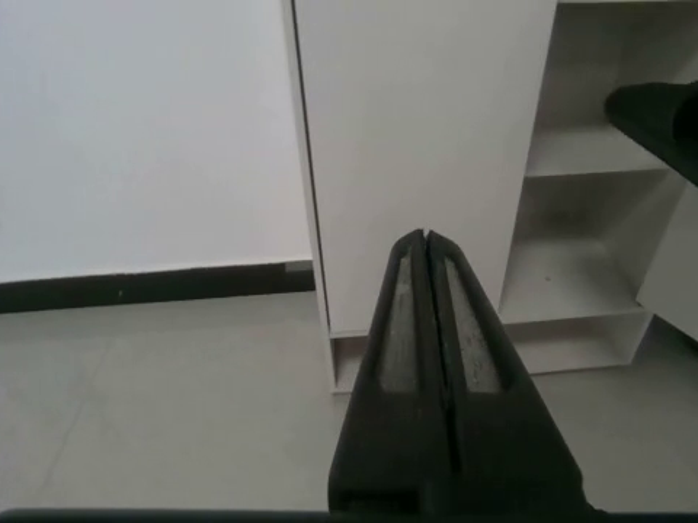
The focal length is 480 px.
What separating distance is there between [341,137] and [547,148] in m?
0.364

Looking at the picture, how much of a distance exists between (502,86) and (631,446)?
1.951 feet

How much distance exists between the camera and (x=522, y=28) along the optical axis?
46.5 cm

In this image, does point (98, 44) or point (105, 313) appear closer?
point (98, 44)

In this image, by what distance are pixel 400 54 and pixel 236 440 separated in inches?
23.71

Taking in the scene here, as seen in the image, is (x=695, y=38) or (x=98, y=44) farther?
(x=98, y=44)

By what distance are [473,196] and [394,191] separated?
0.326 feet

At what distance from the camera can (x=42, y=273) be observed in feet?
3.053

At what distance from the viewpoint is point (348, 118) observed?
507 mm

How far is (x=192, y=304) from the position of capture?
3.134 feet

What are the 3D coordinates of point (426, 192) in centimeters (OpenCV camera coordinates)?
(9.4, -8.3, 56.8)

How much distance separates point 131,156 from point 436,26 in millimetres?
573

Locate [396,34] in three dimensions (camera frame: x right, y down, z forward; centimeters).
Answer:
(4.7, -22.3, 46.2)

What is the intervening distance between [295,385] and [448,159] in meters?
0.474

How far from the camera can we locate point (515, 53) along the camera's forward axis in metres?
0.479

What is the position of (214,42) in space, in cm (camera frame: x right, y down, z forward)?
(-20.0, -32.8, 72.7)

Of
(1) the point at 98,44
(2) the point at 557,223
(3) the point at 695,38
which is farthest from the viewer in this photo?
(2) the point at 557,223

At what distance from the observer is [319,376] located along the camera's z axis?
2.704ft

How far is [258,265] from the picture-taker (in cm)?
93.8

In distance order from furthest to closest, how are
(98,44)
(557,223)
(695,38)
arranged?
(557,223) → (98,44) → (695,38)

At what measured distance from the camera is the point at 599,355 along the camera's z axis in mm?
818

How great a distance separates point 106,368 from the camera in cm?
86.3

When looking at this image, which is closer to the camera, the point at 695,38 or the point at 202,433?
the point at 695,38
